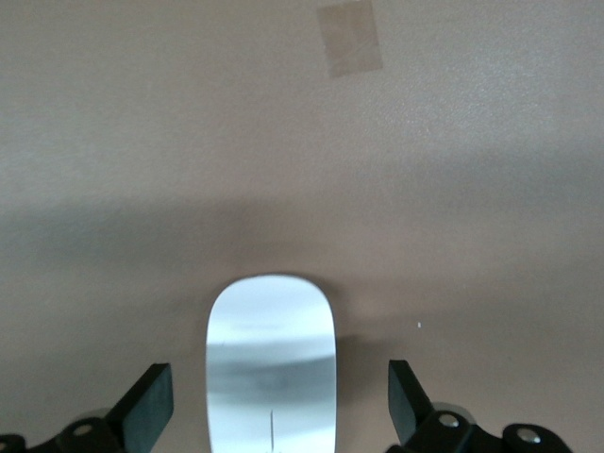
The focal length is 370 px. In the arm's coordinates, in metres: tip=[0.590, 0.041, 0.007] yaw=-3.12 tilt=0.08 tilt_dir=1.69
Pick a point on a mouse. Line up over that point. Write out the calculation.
Mouse: at (271, 364)
Going straight down, the gripper lands at: (282, 368)
Gap right in the picture: about -0.005 m
Gap up in the picture: about 0.004 m
Picture right, in the arm's axes = (cos(yaw), sin(yaw)) = (cos(-3.12), sin(-3.12)) = (-1.000, -0.022)
Picture up, in the arm's axes = (-sin(yaw), cos(yaw)) = (0.022, -1.000)
Move = gap right * picture right + gap up * picture up = -0.005 * (-1.000, -0.022) + 0.004 * (0.022, -1.000) = (0.005, -0.004) m
New position = tip + move = (0.590, 0.041) + (0.005, -0.004) = (0.595, 0.037) m
Distance to move = sqrt(0.005^2 + (-0.004)^2) = 0.006 m
Lined up before the move (within 0.02 m)? 0.006 < 0.02, so yes
